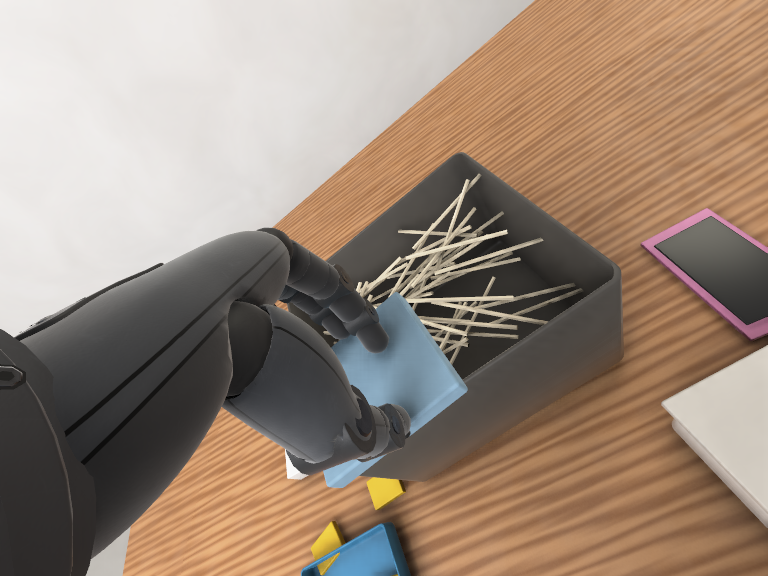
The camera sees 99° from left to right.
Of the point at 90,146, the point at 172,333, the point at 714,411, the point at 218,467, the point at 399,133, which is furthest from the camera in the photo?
the point at 90,146

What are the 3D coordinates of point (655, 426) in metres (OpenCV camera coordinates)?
(0.316, 0.161, 0.384)

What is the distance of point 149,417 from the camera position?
5.4 cm

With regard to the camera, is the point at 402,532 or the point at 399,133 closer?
the point at 402,532

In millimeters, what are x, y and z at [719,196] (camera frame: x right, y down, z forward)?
(466, -127, 459)

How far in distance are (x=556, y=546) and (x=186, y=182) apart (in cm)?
168.7

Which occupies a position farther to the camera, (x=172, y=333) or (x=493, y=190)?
(x=493, y=190)

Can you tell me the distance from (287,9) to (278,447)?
1410 mm

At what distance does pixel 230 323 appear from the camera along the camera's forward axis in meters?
0.079

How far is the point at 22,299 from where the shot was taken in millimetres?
1561

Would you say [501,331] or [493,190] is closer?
[493,190]

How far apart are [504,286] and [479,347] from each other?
115 millimetres

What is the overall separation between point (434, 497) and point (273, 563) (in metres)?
0.319

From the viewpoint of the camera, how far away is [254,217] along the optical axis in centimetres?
165.9

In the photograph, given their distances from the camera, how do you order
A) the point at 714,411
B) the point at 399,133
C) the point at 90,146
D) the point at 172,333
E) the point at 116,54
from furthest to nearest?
1. the point at 90,146
2. the point at 116,54
3. the point at 399,133
4. the point at 714,411
5. the point at 172,333

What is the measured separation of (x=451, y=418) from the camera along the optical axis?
0.350 m

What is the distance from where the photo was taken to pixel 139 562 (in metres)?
0.730

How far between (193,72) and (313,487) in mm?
1417

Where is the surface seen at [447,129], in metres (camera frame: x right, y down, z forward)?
(0.167, -0.416, 0.867)

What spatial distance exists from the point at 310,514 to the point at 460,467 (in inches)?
11.16

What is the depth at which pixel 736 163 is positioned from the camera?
46.7cm

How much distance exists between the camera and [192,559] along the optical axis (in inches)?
25.79

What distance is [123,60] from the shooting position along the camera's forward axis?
1.125 meters
